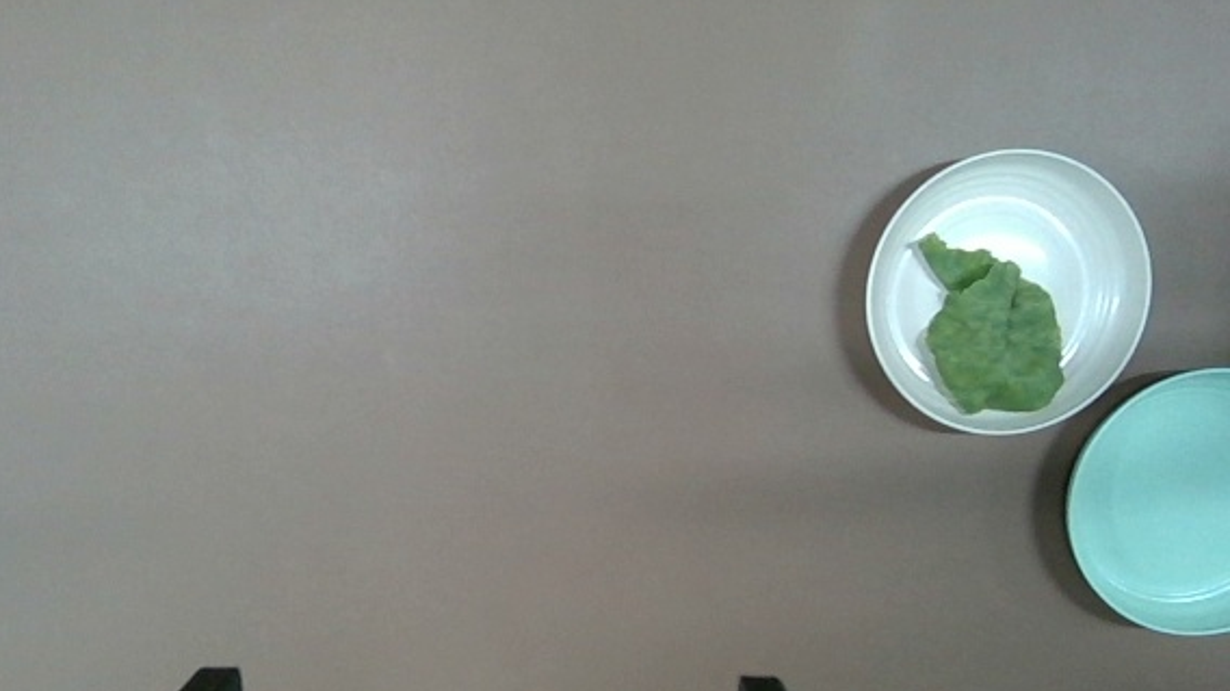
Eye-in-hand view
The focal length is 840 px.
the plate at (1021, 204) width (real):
198 millimetres
